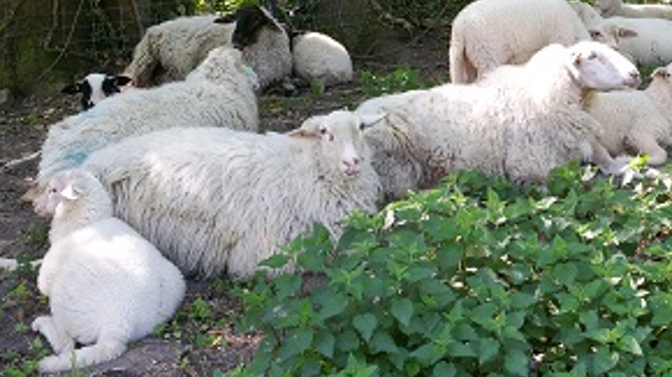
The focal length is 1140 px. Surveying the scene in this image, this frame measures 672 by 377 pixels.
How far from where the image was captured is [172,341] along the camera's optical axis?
5.13 metres

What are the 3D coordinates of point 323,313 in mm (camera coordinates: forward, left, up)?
(4186, 40, -452)

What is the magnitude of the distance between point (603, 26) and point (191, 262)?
421 centimetres

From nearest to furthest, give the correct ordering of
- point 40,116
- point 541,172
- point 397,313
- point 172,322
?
1. point 397,313
2. point 172,322
3. point 541,172
4. point 40,116

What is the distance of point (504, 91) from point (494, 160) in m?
0.45

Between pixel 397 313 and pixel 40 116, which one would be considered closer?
pixel 397 313

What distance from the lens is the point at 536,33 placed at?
7.89m

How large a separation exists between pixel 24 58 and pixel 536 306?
730 centimetres

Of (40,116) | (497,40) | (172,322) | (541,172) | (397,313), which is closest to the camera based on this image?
(397,313)

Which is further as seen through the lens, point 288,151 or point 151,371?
point 288,151

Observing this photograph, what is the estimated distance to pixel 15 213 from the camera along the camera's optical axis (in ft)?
23.2

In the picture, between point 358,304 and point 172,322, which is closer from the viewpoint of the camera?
point 358,304

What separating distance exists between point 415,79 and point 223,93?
202 cm

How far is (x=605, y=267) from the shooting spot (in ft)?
14.4

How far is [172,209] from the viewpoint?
600 cm

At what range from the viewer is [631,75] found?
6.51 meters

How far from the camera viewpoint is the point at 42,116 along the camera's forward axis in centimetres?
986

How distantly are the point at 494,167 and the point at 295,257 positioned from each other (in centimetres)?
217

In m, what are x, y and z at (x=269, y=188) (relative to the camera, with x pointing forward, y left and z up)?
(5.92, 0.33, 0.00)

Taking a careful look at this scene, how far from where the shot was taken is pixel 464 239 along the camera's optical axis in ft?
14.8

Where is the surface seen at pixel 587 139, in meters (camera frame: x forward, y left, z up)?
(6.58, -1.47, 0.29)

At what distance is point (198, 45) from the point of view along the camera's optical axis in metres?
9.76

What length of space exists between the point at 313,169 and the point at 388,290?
69.4 inches
